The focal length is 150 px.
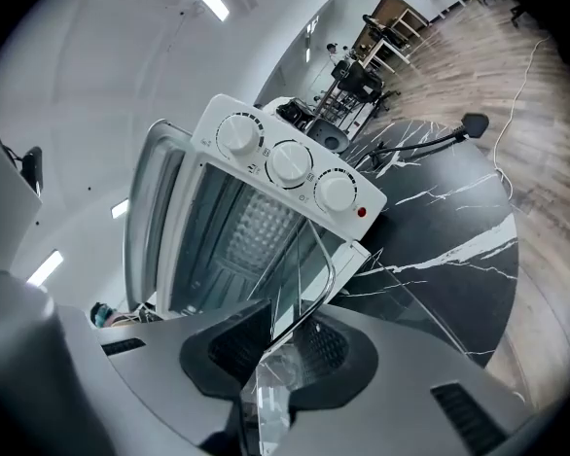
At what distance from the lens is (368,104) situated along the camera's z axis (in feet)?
7.251

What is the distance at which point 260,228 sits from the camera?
0.437m

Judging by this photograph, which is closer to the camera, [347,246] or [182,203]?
[182,203]

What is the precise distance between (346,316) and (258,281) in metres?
0.442

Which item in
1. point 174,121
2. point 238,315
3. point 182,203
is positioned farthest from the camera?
point 174,121

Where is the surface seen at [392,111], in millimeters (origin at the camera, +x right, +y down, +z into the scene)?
(1619, -1746, 1573)

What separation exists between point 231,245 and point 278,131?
15.09 inches

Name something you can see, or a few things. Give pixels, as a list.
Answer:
- round black marble table [449,243]
- bent wire [331,278]

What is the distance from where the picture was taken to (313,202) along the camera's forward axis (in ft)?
0.545

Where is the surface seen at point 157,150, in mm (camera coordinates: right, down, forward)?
(-129, -80, 110)

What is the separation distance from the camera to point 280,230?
0.443 m

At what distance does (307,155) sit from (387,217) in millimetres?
146

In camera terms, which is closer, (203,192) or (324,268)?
(203,192)

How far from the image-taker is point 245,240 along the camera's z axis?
0.447m

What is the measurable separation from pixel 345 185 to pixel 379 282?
0.391 ft

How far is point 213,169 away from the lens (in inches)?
6.79

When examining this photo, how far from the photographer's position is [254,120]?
133 millimetres

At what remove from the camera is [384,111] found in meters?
1.803
